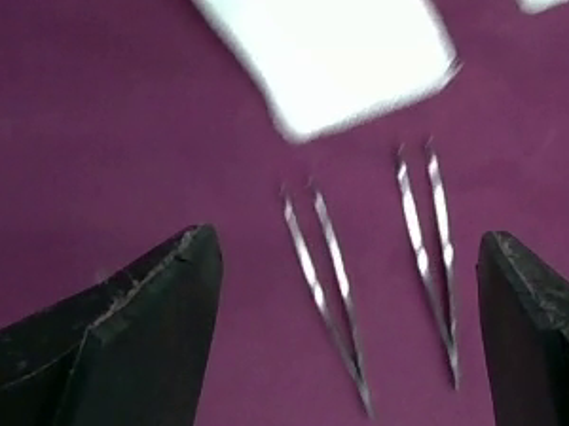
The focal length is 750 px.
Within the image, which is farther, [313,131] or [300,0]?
[313,131]

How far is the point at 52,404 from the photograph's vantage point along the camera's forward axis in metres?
0.080

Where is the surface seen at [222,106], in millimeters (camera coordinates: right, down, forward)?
(-17, -31, 216)

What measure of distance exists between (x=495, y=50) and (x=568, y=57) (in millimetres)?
24

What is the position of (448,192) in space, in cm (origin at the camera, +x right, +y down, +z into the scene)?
(5.3, -0.7, 23.6)

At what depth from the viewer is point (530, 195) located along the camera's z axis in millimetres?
240

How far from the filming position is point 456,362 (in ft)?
0.874

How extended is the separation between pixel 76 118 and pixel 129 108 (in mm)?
15

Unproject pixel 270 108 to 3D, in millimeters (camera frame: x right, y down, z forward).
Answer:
(-4, -30, 218)

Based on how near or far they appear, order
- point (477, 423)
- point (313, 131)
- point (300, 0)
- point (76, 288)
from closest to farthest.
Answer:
1. point (300, 0)
2. point (313, 131)
3. point (76, 288)
4. point (477, 423)

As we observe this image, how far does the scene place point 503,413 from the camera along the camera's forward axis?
4.67 inches

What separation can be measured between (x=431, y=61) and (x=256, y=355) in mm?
116

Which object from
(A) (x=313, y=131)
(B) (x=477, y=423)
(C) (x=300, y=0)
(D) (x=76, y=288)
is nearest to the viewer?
(C) (x=300, y=0)

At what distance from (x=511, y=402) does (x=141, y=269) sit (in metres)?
0.060

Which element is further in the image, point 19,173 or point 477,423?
point 477,423

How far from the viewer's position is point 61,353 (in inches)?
3.48

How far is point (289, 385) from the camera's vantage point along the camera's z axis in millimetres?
264

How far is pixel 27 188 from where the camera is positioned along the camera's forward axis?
222 millimetres

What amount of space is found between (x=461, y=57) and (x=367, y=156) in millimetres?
41

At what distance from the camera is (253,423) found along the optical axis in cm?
27.0

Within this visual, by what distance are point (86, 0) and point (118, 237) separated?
71mm

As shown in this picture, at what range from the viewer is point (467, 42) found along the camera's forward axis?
213 mm

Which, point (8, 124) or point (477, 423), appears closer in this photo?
point (8, 124)
